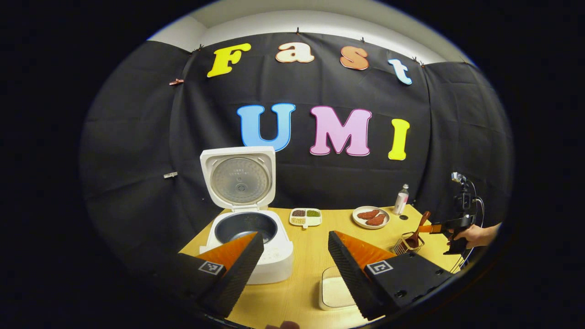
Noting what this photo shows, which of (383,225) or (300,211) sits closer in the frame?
(383,225)

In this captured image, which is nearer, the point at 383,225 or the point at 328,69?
the point at 383,225

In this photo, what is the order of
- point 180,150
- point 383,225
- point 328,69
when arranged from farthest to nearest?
point 180,150 → point 328,69 → point 383,225

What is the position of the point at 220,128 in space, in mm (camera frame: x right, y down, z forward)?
(-406, -254, 730)

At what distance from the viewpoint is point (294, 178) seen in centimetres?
78.5

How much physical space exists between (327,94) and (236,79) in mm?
525

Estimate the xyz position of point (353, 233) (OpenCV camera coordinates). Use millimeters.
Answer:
(264, 327, 538)

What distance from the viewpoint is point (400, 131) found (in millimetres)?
684

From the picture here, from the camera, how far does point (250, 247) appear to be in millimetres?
109

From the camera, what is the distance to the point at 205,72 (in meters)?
0.631

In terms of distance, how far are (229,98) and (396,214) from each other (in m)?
1.192

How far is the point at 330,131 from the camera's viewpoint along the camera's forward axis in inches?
28.15

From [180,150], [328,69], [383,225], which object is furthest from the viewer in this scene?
[180,150]

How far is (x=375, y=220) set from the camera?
0.583 m

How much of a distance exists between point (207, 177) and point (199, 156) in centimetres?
49.4

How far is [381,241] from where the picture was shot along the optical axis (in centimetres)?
45.6

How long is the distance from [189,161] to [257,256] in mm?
925

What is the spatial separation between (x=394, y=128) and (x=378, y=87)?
29.2 centimetres

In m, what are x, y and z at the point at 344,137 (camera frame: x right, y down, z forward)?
(0.275, -0.181, 0.717)

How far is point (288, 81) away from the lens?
25.71 inches

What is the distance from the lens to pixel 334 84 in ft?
2.120

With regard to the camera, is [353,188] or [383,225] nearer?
[383,225]

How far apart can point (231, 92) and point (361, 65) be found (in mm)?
798
